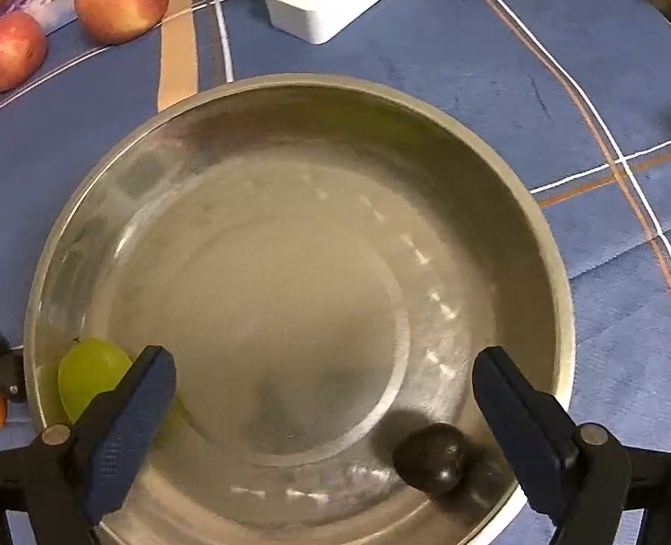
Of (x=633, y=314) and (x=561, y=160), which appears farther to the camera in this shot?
(x=561, y=160)

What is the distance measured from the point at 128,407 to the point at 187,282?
0.111 metres

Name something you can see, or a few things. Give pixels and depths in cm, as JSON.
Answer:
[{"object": "green fruit", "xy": [92, 372], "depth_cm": 14.2}, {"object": "steel bowl", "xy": [535, 209], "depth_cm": 14.6}, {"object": "dark round fruit", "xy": [431, 459], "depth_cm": 13.2}]

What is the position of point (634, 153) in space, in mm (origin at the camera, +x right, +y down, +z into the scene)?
(179, -66, 185)

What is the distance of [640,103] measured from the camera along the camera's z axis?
195mm

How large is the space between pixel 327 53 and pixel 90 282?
0.190 m

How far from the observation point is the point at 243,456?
0.159 meters

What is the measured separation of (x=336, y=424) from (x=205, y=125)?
153mm

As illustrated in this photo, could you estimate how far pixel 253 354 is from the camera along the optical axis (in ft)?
0.567

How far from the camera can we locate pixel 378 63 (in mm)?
217

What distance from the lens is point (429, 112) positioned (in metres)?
0.165

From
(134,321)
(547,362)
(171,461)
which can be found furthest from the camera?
(134,321)

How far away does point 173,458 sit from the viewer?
0.521 feet

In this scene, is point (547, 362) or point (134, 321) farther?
point (134, 321)

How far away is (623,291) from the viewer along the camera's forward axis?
16.4 centimetres

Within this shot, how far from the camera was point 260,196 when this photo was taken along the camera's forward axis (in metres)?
0.194

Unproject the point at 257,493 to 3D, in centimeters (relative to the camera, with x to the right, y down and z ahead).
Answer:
(-3.2, 9.5, 15.3)

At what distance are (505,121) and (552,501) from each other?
0.191m
